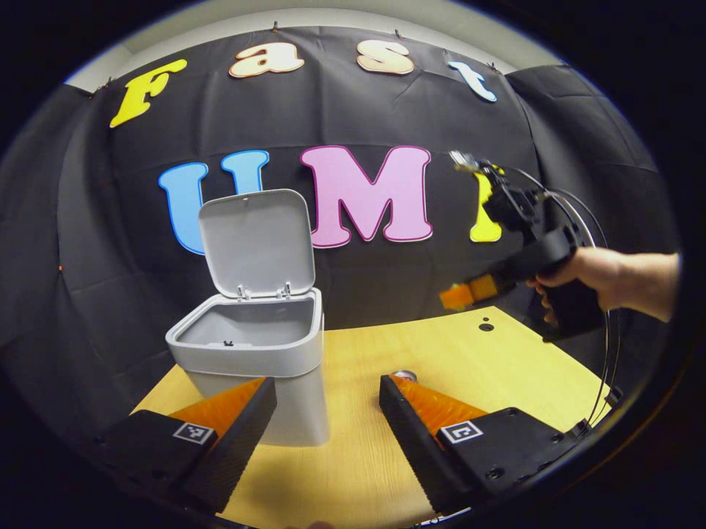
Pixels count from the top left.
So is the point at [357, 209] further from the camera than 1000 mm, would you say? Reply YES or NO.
NO.
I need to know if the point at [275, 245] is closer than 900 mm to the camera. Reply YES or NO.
YES.
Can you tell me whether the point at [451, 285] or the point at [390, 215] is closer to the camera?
Closer: the point at [390, 215]
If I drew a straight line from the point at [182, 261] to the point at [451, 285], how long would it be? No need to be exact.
868 mm or so.
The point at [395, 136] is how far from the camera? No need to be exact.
Estimated at 553 mm.
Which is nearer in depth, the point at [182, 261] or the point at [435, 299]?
The point at [182, 261] is closer to the camera.
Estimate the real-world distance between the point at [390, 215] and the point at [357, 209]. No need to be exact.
Somewhere around 96 mm.
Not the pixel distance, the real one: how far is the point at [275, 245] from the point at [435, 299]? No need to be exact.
Looks like 601 mm.
